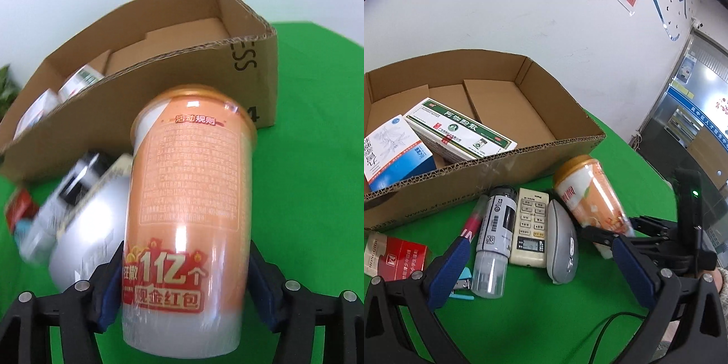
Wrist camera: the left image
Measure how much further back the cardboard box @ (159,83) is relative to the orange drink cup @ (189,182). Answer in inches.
1.6
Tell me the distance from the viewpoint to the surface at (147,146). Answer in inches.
3.2
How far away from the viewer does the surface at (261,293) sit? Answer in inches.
2.4
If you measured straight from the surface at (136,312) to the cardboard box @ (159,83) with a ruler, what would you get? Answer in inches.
5.4
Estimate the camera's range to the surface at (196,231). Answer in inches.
2.4
